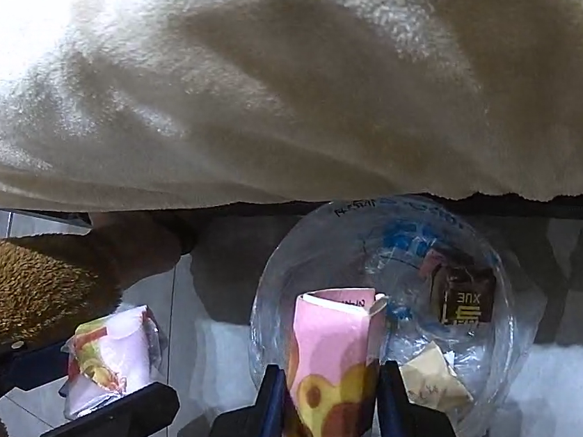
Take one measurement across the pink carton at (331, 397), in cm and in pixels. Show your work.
Physical span ≈ 2.3 cm
Edge pixels: (289, 392), (373, 403)
Apparent span = √((373 - 289)² + (403 - 392)²) = 85 px
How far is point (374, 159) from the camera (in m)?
0.142
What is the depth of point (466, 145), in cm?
12.3
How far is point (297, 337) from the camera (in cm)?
11.0
